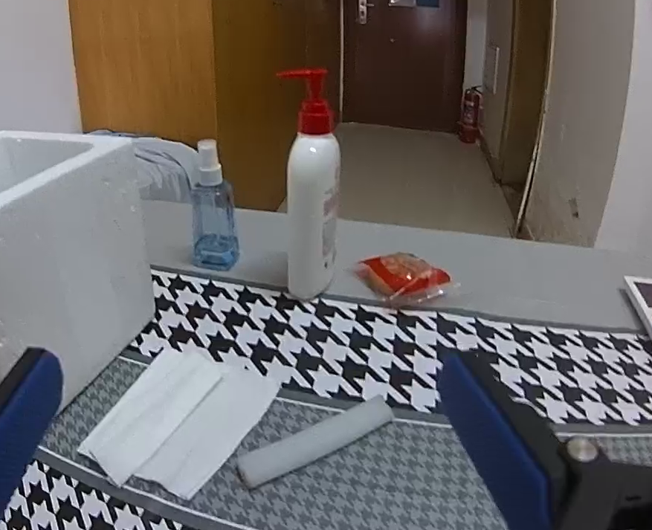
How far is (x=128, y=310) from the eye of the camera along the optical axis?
0.33 metres

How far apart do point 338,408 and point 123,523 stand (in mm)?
161

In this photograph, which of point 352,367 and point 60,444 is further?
point 352,367

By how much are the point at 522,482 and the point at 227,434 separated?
23.9 centimetres

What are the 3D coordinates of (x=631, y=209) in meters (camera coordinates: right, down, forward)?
(0.952, -0.140, 1.165)

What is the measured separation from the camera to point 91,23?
1287mm

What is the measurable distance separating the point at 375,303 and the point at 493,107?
3006 millimetres

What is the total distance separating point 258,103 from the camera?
69.81 inches

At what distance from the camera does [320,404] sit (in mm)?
311

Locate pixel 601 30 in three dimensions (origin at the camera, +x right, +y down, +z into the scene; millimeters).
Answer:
(936, -710, 1141)

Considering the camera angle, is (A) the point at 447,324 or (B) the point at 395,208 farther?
(B) the point at 395,208

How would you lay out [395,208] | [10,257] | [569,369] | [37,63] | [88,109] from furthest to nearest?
[395,208], [88,109], [37,63], [569,369], [10,257]

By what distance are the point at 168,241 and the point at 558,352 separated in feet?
1.38

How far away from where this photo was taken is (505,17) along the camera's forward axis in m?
2.47

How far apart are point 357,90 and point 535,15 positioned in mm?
1804

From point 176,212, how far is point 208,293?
18.7 cm

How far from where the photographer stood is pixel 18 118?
3.858 feet

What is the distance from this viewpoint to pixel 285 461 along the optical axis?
0.26 metres

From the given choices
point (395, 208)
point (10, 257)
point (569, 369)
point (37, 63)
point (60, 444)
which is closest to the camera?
point (10, 257)

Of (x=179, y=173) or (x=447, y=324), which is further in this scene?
(x=179, y=173)

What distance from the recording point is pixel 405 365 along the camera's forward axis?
1.138 ft

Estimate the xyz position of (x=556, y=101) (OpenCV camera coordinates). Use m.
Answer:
(0.994, -0.643, 1.650)

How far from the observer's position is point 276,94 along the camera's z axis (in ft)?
6.57
